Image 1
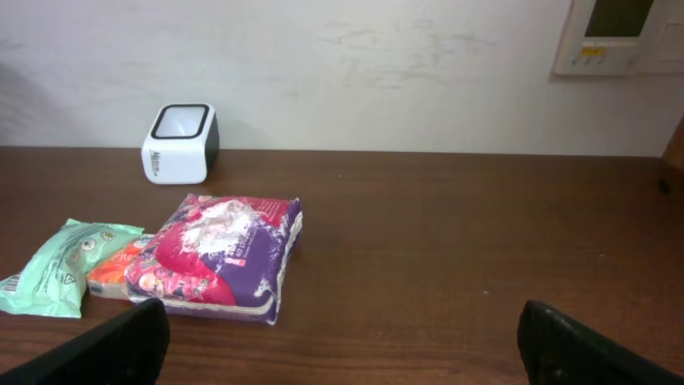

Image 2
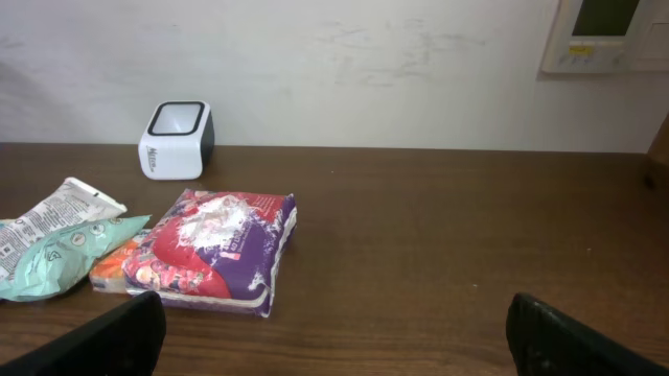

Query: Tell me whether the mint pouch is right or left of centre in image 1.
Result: left
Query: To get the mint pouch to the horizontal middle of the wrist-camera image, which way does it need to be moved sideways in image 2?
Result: right
